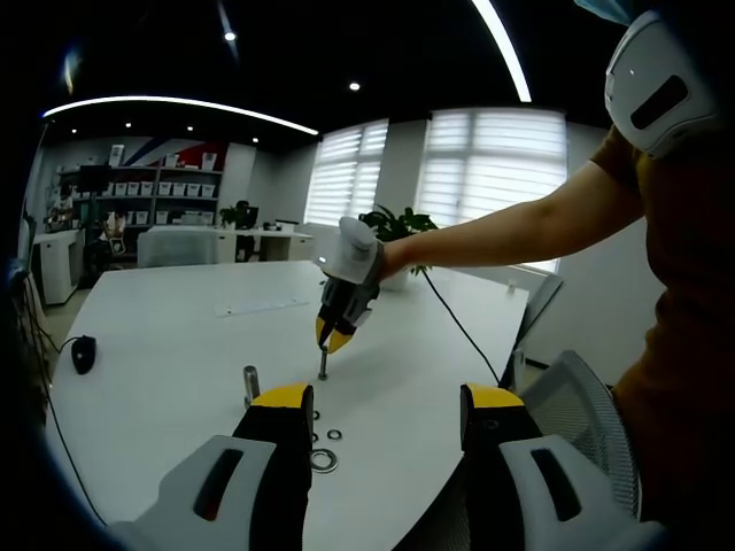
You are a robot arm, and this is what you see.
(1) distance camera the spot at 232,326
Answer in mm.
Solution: 481 mm
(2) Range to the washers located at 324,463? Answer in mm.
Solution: 216 mm
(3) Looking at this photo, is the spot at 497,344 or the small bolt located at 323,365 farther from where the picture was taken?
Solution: The spot at 497,344
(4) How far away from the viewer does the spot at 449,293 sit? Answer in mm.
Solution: 1252 mm
